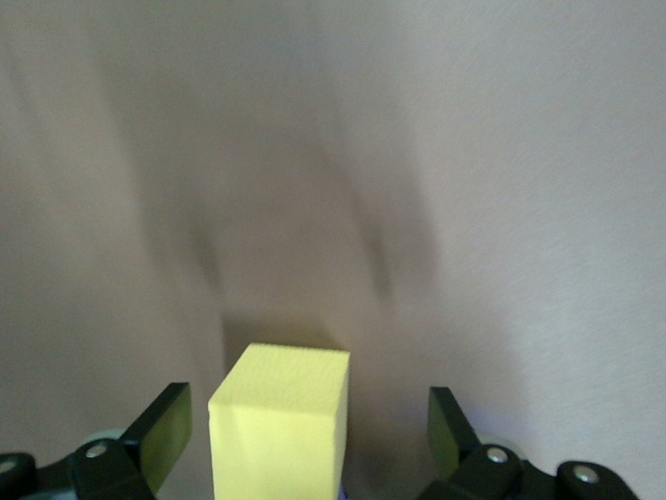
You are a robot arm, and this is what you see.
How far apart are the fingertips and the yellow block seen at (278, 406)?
Looks like 1.6 centimetres.
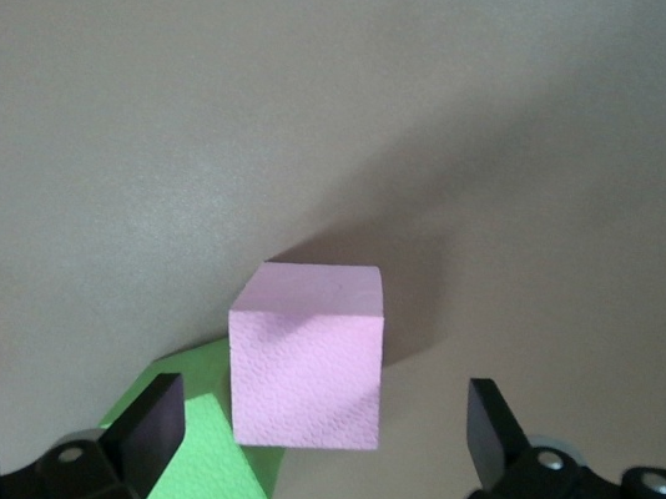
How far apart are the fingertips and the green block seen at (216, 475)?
Looks like 8.4 centimetres.
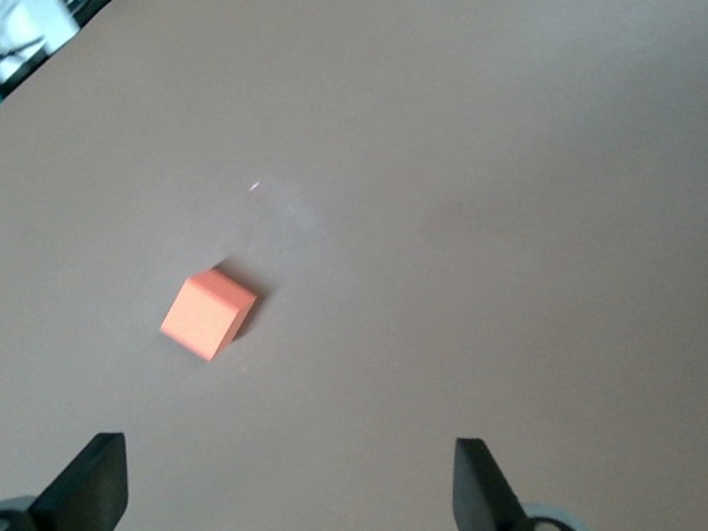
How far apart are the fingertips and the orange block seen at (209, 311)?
Looks like 38.8 centimetres.
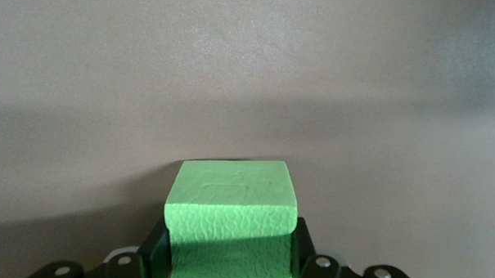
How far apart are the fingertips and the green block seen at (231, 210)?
Looks like 3.6 centimetres.
